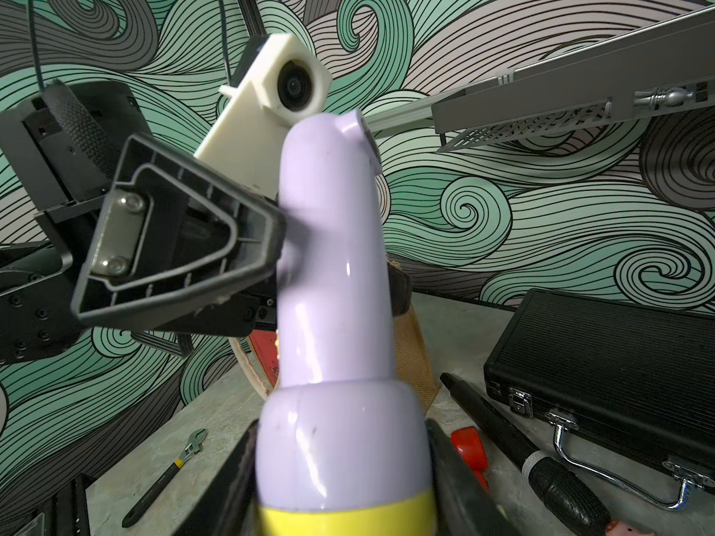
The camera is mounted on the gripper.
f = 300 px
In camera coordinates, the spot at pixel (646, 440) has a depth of 0.332 metres.
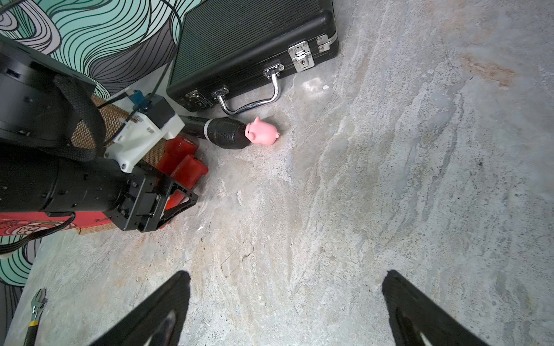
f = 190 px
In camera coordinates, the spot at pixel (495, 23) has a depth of 0.214 metres.
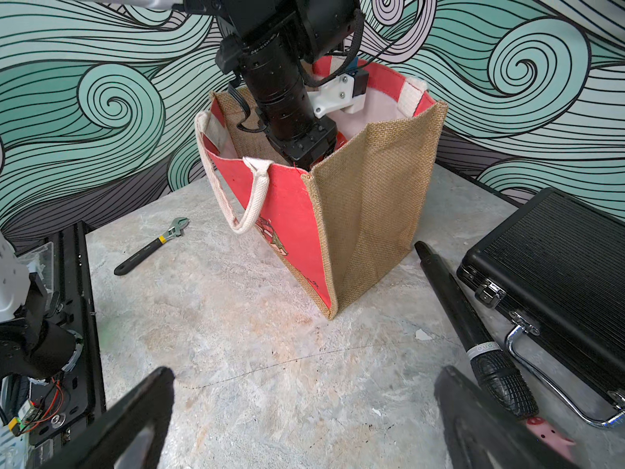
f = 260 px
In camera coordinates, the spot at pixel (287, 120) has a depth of 0.290 metres.
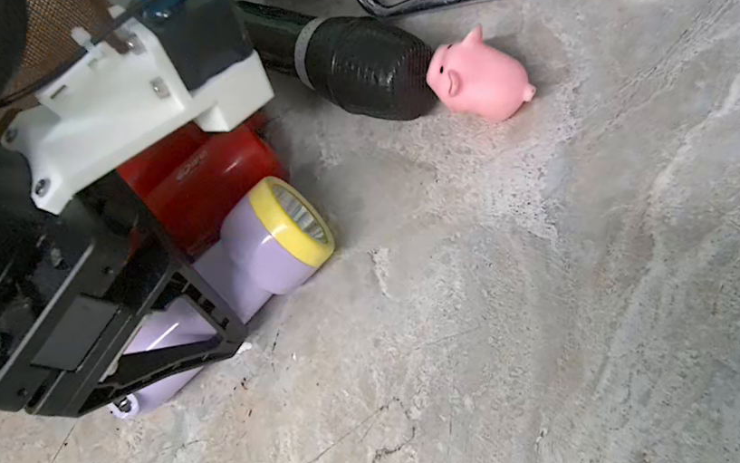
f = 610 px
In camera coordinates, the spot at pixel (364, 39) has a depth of 0.294 metres.
